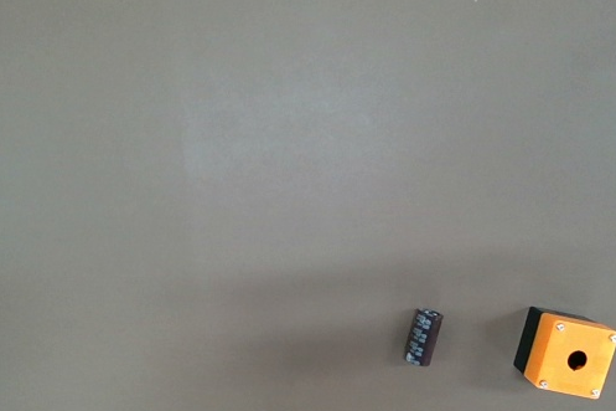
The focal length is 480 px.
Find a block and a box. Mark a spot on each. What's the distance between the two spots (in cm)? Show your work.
Block: at (423, 335), depth ≈ 54.7 cm
Box: at (567, 354), depth ≈ 51.1 cm
Gap across the image ≈ 14.7 cm
Depth gap = 54.7 - 51.1 = 3.6 cm
Distance = √(gap across the image² + depth gap²) = √(14.7² + 3.6²) = 15.1 cm
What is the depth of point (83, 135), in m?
0.529
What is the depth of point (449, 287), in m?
0.562
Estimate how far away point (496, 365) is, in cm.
58.0
